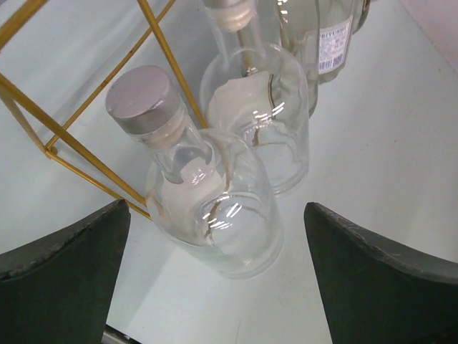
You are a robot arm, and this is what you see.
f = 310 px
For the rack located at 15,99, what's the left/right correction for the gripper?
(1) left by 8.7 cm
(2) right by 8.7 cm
1
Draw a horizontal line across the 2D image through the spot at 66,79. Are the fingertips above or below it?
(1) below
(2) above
1
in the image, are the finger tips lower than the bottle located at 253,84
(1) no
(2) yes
2
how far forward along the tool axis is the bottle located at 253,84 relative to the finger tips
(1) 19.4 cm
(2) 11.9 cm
2
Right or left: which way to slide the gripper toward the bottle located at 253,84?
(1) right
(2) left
1
